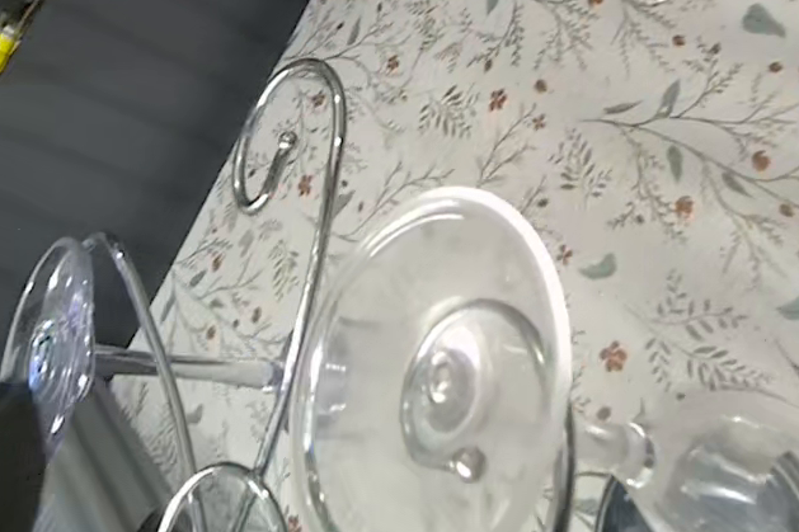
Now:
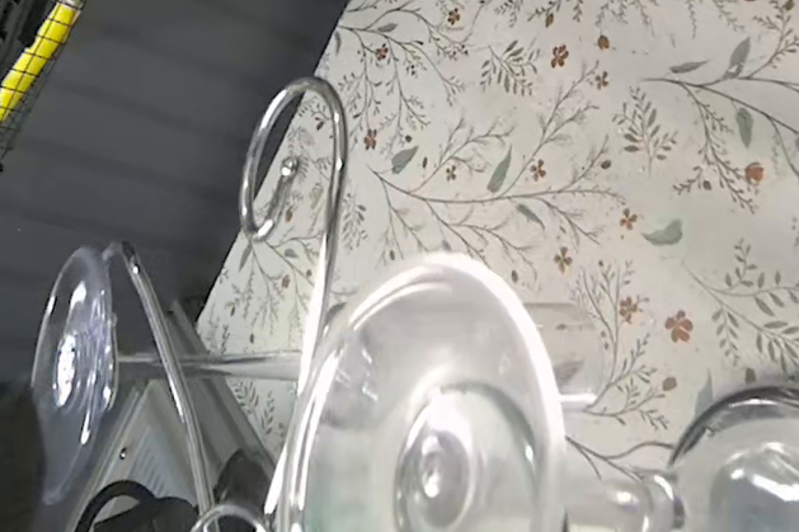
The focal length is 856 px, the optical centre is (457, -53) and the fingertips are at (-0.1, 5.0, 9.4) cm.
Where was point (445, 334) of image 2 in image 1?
[458, 258]
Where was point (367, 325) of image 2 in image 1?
[381, 259]
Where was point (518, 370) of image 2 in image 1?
[531, 287]
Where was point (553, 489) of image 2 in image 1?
[559, 394]
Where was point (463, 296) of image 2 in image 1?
[476, 224]
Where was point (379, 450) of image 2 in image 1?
[388, 366]
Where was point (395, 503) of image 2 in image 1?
[402, 413]
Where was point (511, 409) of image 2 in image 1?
[522, 322]
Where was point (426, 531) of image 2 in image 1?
[431, 435]
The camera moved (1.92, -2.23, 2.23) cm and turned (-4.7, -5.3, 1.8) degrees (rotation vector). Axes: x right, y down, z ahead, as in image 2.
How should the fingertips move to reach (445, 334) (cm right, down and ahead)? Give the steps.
In image 1: (458, 258)
Lens distortion: small
Without the rotation = (458, 258) rotated by (4.7, 5.3, -1.8) degrees = (545, 180)
Parallax in y = 180 - 334 = -154 px
Pixels from centre = 180 - (-53) = 233 px
Depth = (focal length * move down - pixels from centre * move ahead) / parallax = (856 * (-2.23) - 233 * 2.23) / (-154) = (-1908.88 - 519.59) / (-154) = -2428.47 / (-154) = 15.8 cm
Right of the camera ~ -0.2 cm
Down from the camera ~ 6.7 cm
Offset = (right, down, depth) - fingertips = (-0.2, 6.7, 15.8) - (-0.1, 5.0, 9.4) = (-0.1, 1.7, 6.4) cm
Between the fingers? no
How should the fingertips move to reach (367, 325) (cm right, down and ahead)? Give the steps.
In image 1: (381, 259)
Lens distortion: small
Without the rotation = (381, 259) rotated by (4.7, 5.3, -1.8) degrees = (470, 182)
Parallax in y = 182 - 325 = -143 px
Pixels from centre = 182 - (-53) = 235 px
Depth = (focal length * move down - pixels from centre * move ahead) / parallax = (856 * (-2.23) - 235 * 2.23) / (-143) = (-1908.88 - 524.05) / (-143) = -2432.93 / (-143) = 17.0 cm
Right of the camera ~ -1.8 cm
Down from the camera ~ 7.1 cm
Offset = (right, down, depth) - fingertips = (-1.8, 7.1, 17.0) - (-0.1, 5.0, 9.4) = (-1.7, 2.1, 7.6) cm
Between the fingers? no
